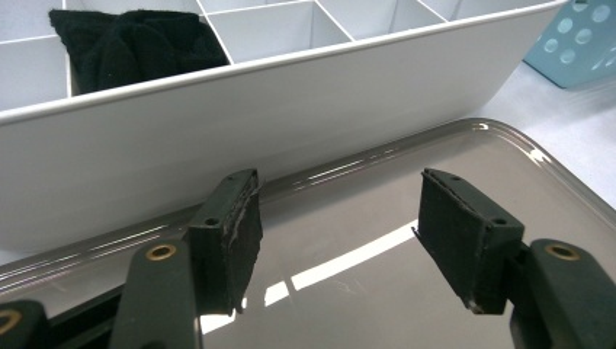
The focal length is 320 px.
Could you check if pixel (459, 224) is closer to the camera than 4.3cm? True or false? False
What's the range from the camera to pixel (37, 76) (centimetres)? ~14.4cm
Measure how far pixel (459, 224) and pixel (558, 121) are from each other. Report lengths in centimetres. ~20.8cm
What is the distance between the camera and pixel (398, 322) (centimetres)? ~13.1cm
